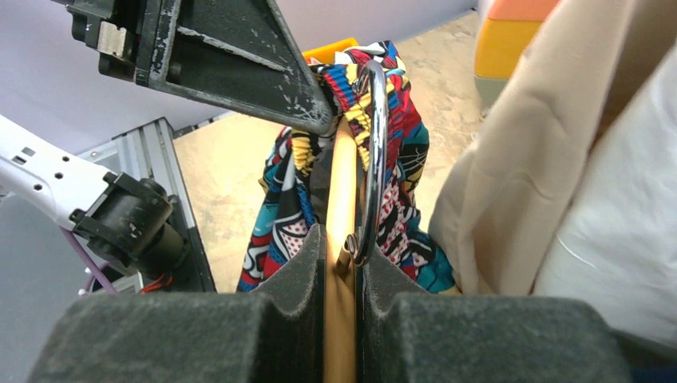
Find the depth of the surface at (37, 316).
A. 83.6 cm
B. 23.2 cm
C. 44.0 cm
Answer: C
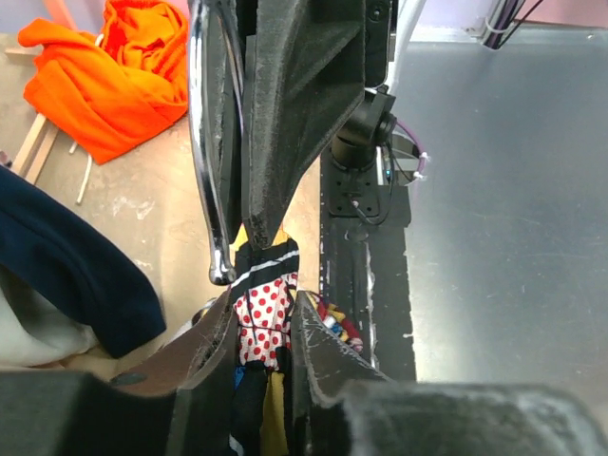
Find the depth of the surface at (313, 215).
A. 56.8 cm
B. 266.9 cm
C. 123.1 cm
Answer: A
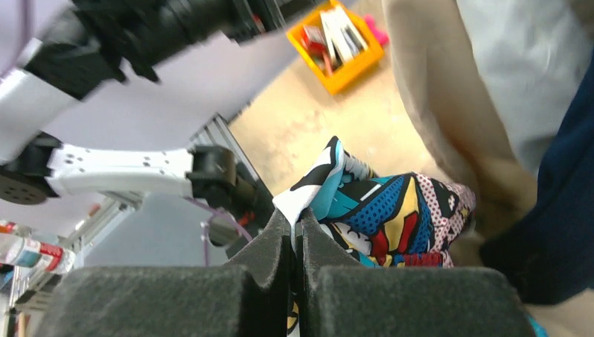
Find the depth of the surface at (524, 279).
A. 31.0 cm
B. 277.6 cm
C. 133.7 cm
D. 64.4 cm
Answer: A
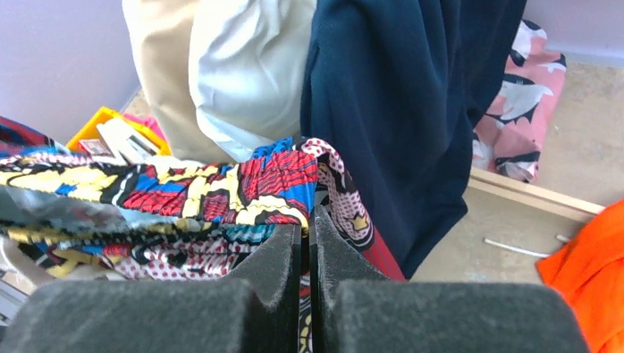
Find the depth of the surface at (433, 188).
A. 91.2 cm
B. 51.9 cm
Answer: B
